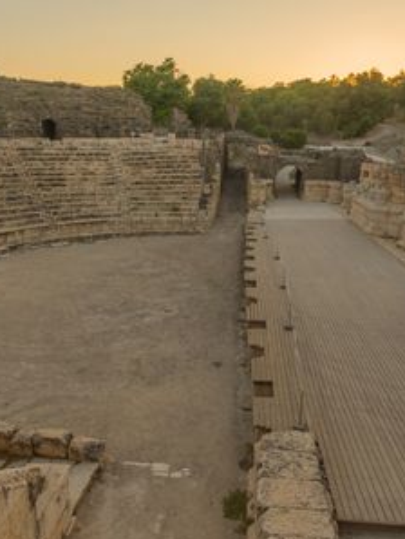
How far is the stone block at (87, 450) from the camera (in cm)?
602.7
